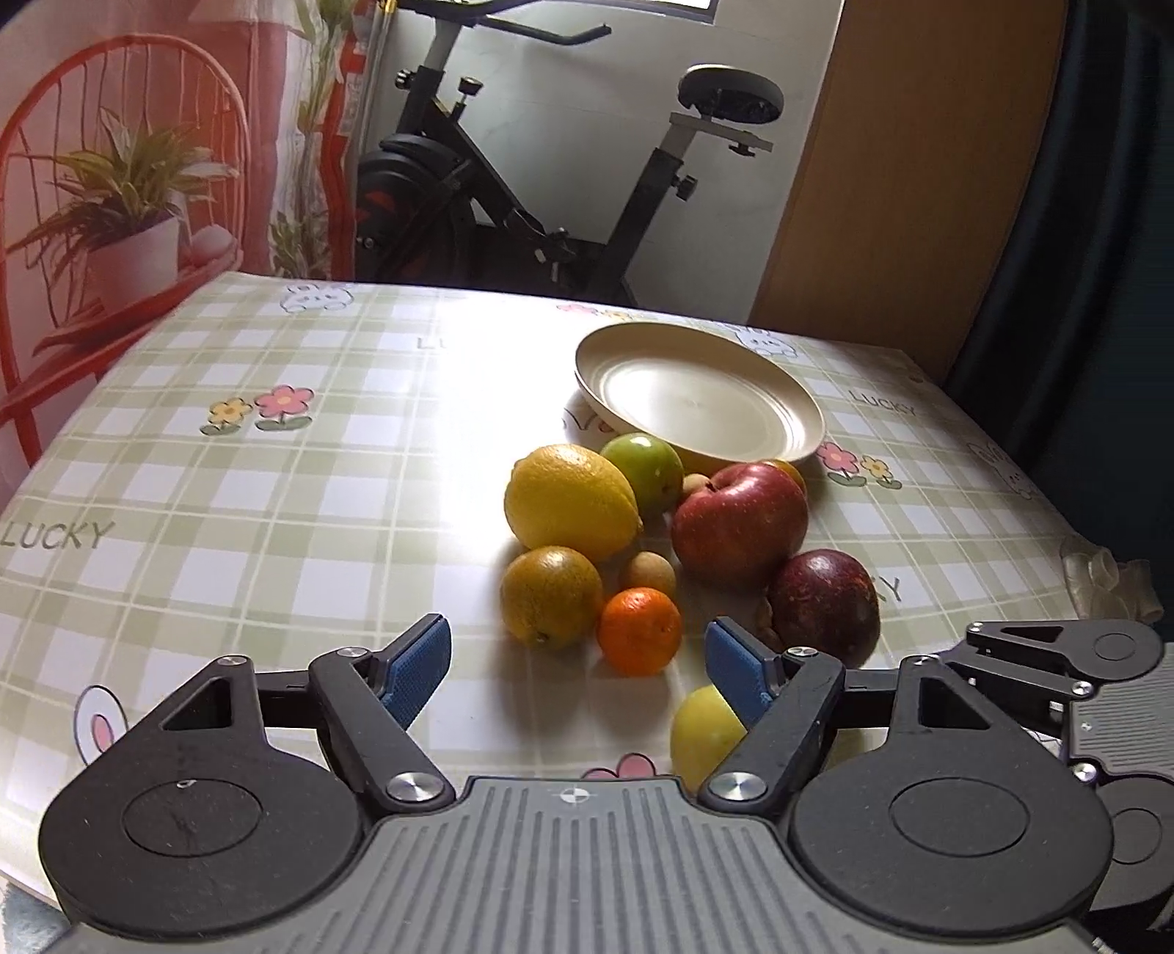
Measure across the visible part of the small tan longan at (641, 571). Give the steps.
Actual size ≈ 2.5 cm
Edges: (623, 569), (676, 577)
Apparent size = √((676 - 623)² + (577 - 569)²) = 54 px
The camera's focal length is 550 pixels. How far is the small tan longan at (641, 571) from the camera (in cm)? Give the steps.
Distance = focal length · actual size / apparent size = 550 · 2.5 / 54 = 25.5 cm
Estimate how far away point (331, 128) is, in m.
0.843
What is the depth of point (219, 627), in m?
0.202
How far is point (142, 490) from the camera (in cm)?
24.6
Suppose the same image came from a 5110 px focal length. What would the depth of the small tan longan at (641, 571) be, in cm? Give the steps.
Distance = focal length · actual size / apparent size = 5110 · 2.5 / 54 = 236.6 cm
